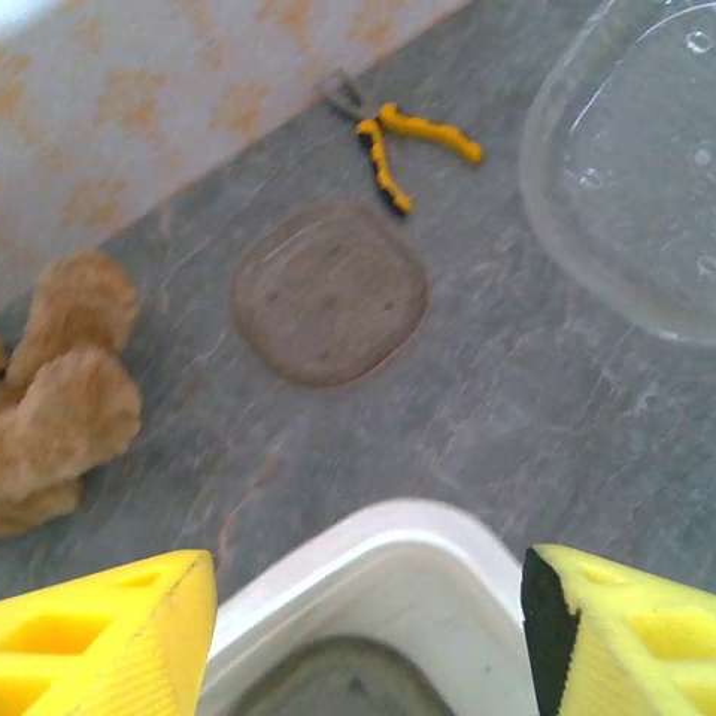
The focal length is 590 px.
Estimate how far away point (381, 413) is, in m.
0.423
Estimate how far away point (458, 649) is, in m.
0.361
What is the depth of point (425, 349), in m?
0.435
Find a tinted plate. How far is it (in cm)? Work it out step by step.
Pixel: (328, 291)
Edges: (254, 351), (402, 236)
Apparent size = √((402 − 254)² + (351 − 236)²) = 187 px
Actual size ≈ 14.9 cm
Distance = focal length × actual size ÷ apparent size = 590 × 14.9 ÷ 187 = 47.0 cm
